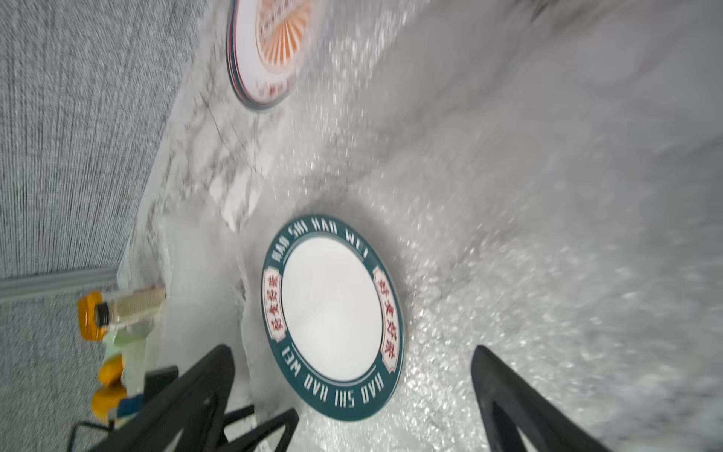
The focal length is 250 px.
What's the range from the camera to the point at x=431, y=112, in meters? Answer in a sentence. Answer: The distance from the camera to the point at x=431, y=112 is 0.192 m.
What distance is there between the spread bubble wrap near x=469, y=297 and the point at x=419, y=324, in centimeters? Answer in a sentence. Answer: The direct distance between the spread bubble wrap near x=469, y=297 and the point at x=419, y=324 works out to 4.6 cm.
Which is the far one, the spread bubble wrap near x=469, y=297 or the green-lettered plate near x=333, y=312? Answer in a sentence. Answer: For the spread bubble wrap near x=469, y=297 versus the green-lettered plate near x=333, y=312, the deeper object is the green-lettered plate.
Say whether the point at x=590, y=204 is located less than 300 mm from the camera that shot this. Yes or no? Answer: Yes
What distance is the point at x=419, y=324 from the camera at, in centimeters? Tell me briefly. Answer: The depth of the point at x=419, y=324 is 20.3 cm.
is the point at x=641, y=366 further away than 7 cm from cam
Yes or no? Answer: Yes
